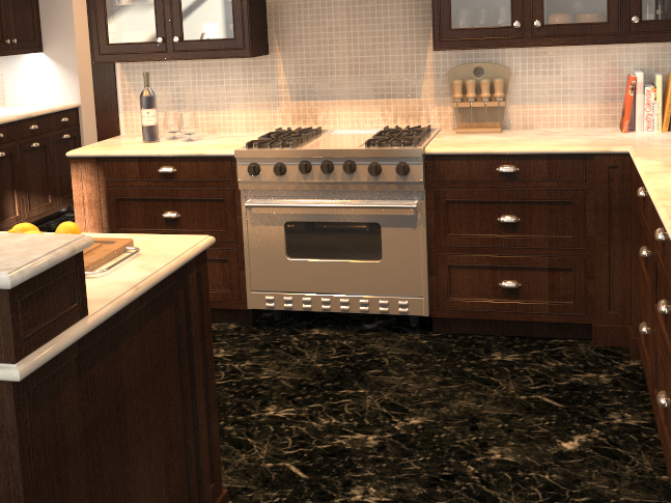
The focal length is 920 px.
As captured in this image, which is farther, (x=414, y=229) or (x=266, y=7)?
(x=266, y=7)

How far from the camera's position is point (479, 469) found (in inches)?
127

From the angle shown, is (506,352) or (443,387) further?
(506,352)

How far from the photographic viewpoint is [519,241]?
4238mm

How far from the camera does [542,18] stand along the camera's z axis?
4.24 m

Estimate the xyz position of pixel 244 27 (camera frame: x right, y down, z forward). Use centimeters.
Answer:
(-47, -114, 458)

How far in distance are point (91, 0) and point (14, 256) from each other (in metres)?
3.25

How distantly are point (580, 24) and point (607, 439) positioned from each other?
1.91 m

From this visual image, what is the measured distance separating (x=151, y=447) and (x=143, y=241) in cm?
60

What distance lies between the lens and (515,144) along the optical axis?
13.7 ft

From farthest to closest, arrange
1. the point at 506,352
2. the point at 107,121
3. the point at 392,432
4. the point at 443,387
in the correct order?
1. the point at 107,121
2. the point at 506,352
3. the point at 443,387
4. the point at 392,432

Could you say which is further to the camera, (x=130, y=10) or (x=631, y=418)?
(x=130, y=10)

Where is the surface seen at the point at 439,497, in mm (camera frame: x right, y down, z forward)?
(329, 777, 3056)

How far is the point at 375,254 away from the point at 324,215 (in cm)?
31

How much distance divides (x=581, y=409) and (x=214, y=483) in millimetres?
1521

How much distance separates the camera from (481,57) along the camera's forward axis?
464 centimetres

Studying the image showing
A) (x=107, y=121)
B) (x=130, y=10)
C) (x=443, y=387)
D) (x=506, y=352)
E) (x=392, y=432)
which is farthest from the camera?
(x=107, y=121)

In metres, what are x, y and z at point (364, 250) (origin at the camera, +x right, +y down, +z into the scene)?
(0.14, -0.01, 4.42)

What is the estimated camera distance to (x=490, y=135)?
452 centimetres

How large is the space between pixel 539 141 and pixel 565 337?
917 mm

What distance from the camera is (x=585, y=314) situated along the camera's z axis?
4.26 metres

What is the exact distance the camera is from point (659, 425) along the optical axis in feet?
10.5

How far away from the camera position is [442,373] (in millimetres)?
4016
